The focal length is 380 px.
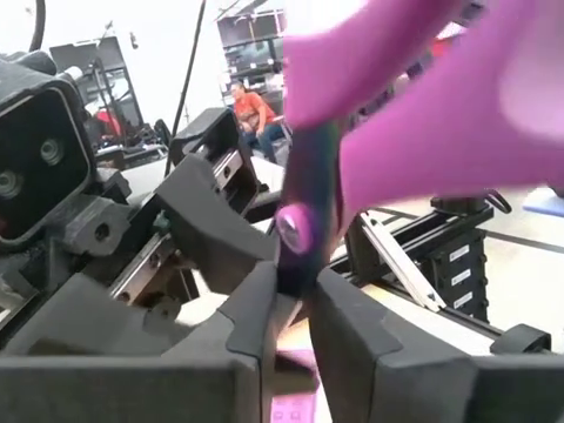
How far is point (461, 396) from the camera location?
0.04m

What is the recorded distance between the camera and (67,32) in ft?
13.56

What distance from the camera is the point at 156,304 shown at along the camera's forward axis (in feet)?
0.53

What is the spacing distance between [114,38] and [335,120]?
513.2 cm

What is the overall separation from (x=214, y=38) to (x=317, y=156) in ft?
16.55

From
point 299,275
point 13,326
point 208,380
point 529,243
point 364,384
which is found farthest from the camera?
point 529,243

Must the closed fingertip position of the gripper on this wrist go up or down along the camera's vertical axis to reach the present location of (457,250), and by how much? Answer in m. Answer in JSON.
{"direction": "down", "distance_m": 0.043}

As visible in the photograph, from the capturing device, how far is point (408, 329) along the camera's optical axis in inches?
2.68

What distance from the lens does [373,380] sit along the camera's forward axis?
2.40 inches

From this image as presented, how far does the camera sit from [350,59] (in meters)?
0.06

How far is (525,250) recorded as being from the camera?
6.954 feet

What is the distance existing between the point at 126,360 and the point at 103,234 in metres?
0.12

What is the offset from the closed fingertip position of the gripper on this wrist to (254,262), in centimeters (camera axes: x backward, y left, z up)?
(-1.9, 1.3, 0.3)

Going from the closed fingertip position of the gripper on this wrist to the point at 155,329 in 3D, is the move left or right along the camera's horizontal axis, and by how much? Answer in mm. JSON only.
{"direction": "left", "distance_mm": 41}

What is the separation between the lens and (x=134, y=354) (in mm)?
106

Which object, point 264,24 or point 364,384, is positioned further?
point 264,24

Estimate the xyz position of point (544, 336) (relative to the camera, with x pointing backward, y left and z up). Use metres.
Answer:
(-0.384, -0.256, -0.122)

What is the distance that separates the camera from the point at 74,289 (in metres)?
0.11

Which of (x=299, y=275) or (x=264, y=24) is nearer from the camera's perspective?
(x=299, y=275)

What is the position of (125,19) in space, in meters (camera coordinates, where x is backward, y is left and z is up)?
(-4.354, 1.847, 2.261)

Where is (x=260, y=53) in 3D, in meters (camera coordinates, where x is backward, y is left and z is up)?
(-4.720, 0.276, 1.961)

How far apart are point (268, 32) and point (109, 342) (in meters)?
5.14

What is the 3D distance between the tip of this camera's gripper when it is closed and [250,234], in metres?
0.03

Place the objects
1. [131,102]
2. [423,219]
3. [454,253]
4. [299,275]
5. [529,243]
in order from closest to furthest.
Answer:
[299,275], [454,253], [423,219], [529,243], [131,102]

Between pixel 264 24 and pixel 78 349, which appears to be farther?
pixel 264 24

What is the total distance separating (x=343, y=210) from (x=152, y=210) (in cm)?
10.1
